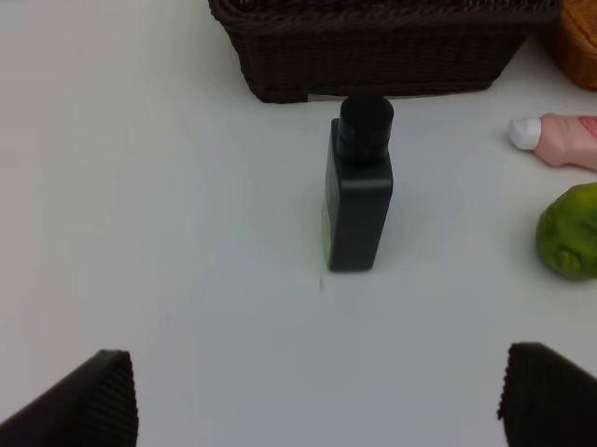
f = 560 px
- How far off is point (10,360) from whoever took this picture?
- 37.0 centimeters
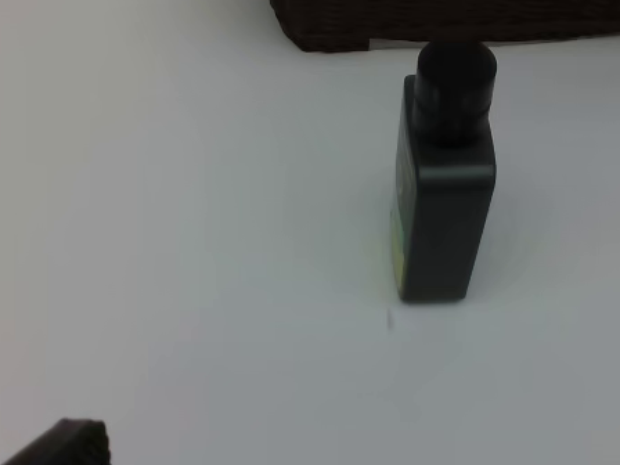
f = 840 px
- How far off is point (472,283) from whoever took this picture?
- 43.1 centimeters
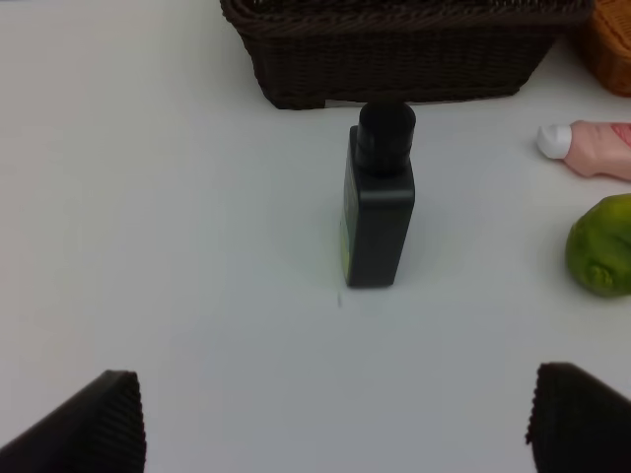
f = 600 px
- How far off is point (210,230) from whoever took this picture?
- 44.3 centimeters
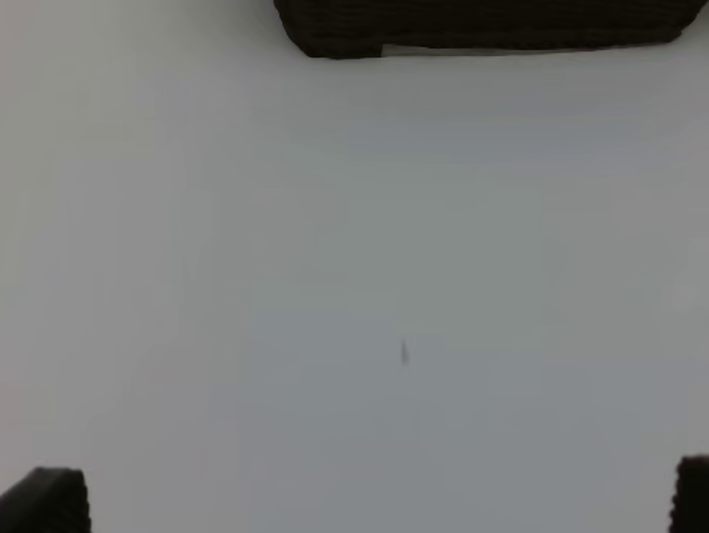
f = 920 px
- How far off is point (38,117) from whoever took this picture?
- 49.0 centimeters
